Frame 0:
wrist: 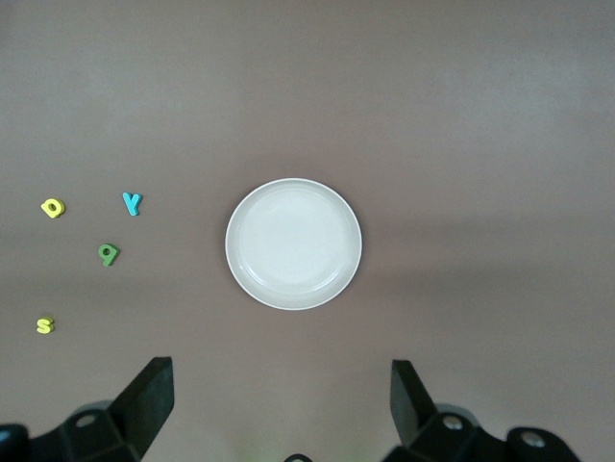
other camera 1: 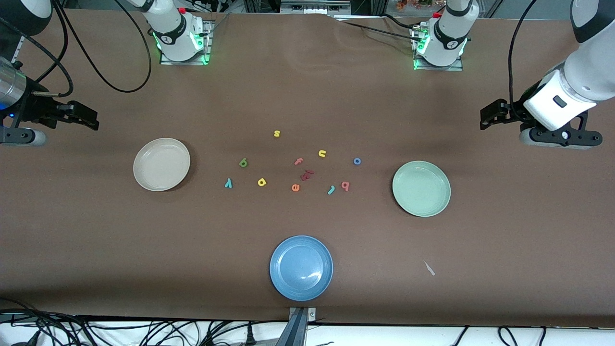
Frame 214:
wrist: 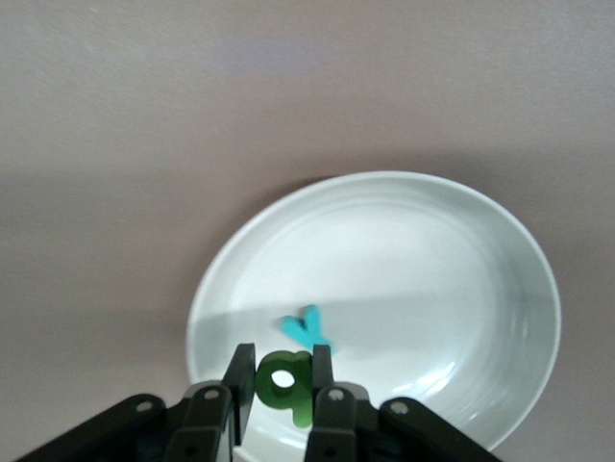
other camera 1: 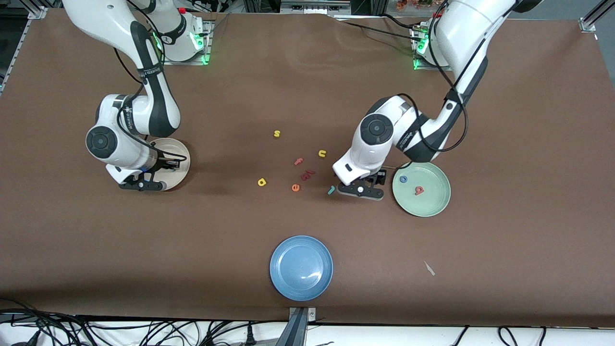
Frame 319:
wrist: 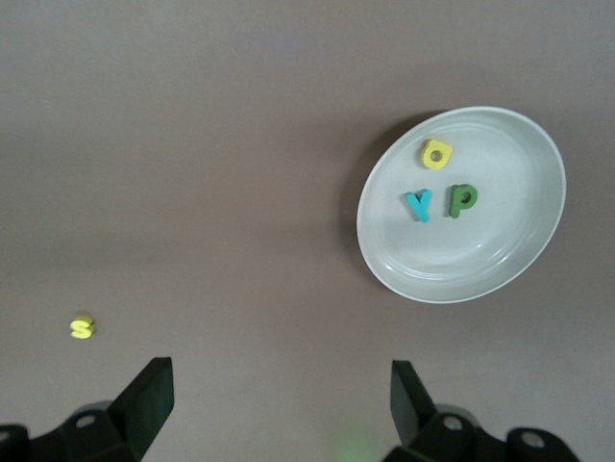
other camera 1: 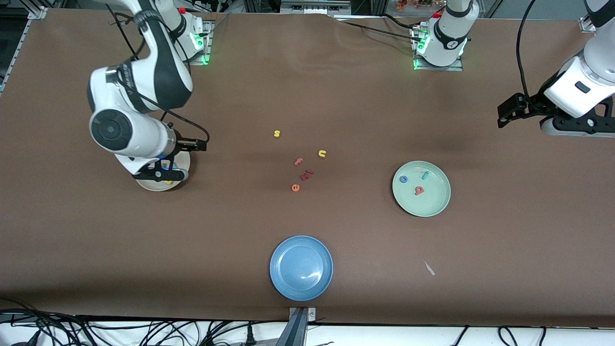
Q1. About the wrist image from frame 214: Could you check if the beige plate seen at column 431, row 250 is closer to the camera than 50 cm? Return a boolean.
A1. True

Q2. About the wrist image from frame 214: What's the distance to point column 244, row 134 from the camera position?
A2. 18.5 cm

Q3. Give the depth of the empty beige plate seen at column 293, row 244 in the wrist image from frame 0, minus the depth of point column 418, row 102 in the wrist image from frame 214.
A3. 37.7 cm

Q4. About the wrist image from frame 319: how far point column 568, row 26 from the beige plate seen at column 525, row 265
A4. 21.6 cm

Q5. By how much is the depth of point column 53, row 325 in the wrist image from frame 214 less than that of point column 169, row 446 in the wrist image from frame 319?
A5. 29.0 cm

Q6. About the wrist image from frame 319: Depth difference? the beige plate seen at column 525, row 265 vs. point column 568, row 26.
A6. 6.8 cm

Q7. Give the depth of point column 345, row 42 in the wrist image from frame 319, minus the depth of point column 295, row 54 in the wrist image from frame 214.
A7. 12.9 cm

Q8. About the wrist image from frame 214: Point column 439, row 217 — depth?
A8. 19.1 cm

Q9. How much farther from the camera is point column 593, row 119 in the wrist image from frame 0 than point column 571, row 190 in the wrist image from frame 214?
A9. 33.3 cm

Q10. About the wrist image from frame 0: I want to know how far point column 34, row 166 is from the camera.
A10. 52.8 cm

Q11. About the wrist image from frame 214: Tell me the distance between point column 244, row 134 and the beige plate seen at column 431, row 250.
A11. 11.6 cm

